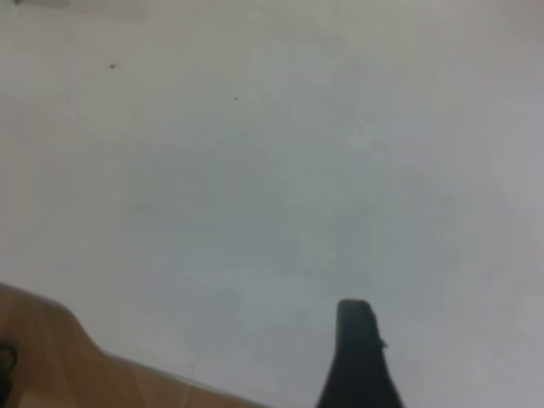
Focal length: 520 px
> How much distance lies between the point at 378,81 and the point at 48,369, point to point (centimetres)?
~42cm
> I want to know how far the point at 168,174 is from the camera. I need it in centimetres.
~48cm
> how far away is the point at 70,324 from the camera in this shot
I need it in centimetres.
~42cm
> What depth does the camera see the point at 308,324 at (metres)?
~0.43m
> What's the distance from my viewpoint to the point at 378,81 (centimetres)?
~55cm
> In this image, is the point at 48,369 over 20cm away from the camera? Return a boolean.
true
